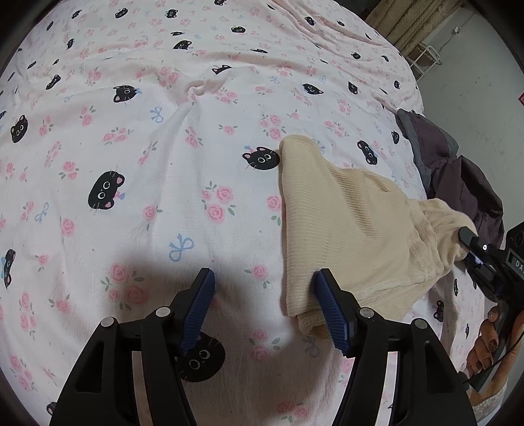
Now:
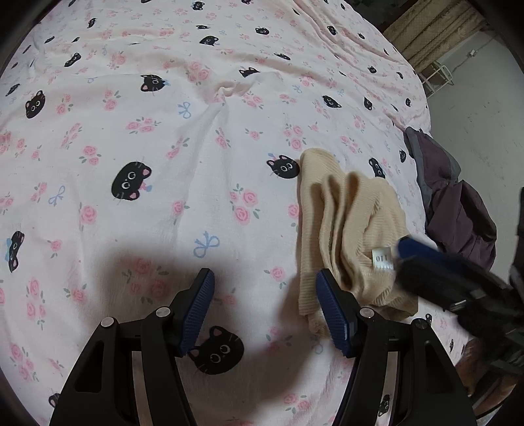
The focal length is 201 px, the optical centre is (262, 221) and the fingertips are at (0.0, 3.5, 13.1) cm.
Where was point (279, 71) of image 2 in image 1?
[254, 65]
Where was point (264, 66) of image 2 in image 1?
[238, 62]
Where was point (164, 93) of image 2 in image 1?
[136, 102]
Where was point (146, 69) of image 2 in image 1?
[120, 81]
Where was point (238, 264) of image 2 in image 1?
[215, 265]
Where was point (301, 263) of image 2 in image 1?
[287, 258]
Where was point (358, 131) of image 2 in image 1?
[344, 115]
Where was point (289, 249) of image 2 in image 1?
[271, 244]
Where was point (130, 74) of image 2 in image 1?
[104, 88]
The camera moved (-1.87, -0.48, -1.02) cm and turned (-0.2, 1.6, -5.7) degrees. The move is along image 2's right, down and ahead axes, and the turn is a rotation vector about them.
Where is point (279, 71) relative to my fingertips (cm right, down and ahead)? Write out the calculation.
In image 1: (254, 65)
Lens distortion: too large to triangulate
Depth by eye ≈ 22.4 cm
Right of the camera ≈ 2.4 cm
Down from the camera ≈ -21.0 cm
From the fingertips = (right, down, depth) - fingertips = (2.4, -21.0, 22.4) - (0.0, 3.5, 13.1) = (2.4, -24.5, 9.3) cm
Between the fingers? no
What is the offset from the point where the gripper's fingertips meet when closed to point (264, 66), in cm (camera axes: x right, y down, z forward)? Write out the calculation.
In image 1: (238, 62)
Lens distortion: too large to triangulate
Depth by eye ≈ 21.4 cm
Right of the camera ≈ 0.3 cm
Down from the camera ≈ -21.1 cm
From the fingertips = (right, down, depth) - fingertips = (0.3, -21.1, 21.4) - (0.0, 3.5, 13.1) = (0.3, -24.6, 8.3) cm
Between the fingers? no
